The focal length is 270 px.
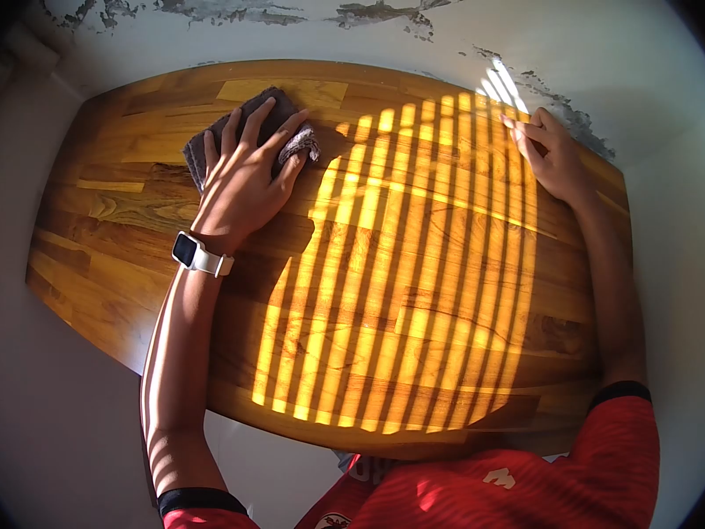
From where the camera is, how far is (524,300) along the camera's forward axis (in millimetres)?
269

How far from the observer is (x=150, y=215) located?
0.288 meters

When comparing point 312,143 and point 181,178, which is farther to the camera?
point 181,178

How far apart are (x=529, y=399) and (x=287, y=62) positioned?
0.564m

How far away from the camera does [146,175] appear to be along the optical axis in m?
0.296

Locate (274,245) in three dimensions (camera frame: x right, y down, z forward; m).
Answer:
(-0.083, -0.021, 0.282)

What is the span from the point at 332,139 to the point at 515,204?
0.234 m

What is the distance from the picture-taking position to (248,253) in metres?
0.283

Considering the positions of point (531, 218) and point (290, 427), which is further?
point (531, 218)

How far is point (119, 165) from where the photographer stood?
0.301 meters

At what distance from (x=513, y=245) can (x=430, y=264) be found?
0.109 metres

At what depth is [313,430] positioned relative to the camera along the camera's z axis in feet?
0.835

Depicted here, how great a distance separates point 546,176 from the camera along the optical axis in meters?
0.264

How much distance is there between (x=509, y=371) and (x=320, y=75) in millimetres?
449

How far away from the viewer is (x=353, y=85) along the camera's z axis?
1.003ft

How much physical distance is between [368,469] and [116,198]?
0.535 m

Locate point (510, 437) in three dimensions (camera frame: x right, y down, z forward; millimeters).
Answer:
(203, 218, 251)

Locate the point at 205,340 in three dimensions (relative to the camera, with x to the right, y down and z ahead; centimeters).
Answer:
(-14.9, 7.6, 23.9)

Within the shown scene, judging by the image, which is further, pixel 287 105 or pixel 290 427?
pixel 287 105

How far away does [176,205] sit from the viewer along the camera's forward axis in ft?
0.947

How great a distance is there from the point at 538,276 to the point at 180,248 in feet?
1.287
